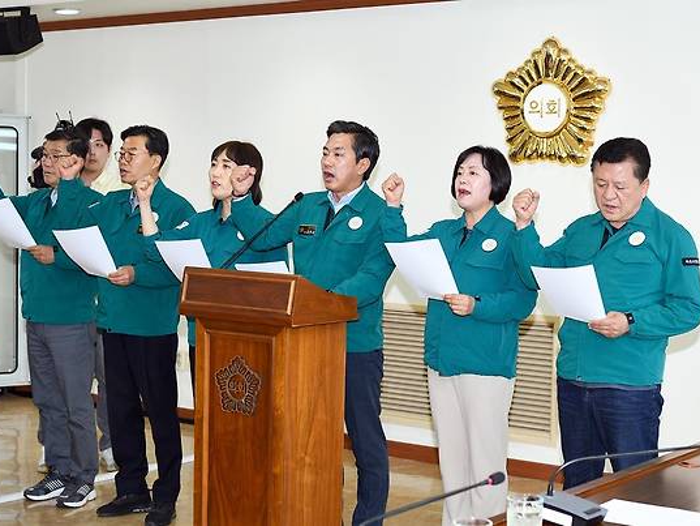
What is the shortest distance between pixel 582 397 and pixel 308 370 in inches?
34.5

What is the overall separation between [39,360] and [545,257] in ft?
8.41

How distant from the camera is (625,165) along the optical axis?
11.7ft

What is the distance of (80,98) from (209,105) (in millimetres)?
1112

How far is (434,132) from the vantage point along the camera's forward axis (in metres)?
6.20

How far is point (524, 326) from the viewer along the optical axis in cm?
594

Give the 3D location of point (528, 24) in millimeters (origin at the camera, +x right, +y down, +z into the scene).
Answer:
(891, -1190, 5818)

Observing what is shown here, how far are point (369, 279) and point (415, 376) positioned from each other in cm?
243

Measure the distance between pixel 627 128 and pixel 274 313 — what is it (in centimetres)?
286

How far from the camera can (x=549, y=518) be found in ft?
7.42

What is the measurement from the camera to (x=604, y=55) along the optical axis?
18.3 feet

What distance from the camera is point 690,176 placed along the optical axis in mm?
5370

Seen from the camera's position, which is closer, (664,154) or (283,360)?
(283,360)

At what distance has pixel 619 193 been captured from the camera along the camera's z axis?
3564 millimetres

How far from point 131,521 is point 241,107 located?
9.47 feet

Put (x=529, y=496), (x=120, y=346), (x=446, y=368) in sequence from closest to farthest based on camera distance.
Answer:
1. (x=529, y=496)
2. (x=446, y=368)
3. (x=120, y=346)

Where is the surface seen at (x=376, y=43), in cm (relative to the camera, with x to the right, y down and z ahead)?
(14, -120, 638)

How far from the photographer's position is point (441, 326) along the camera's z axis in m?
3.95

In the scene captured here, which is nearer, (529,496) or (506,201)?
(529,496)

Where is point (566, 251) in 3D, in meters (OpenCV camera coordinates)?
(0.71, -0.04, 3.80)

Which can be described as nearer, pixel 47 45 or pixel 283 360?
pixel 283 360

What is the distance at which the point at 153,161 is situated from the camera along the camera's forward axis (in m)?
4.87

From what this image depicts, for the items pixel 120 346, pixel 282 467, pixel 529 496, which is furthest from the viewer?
pixel 120 346
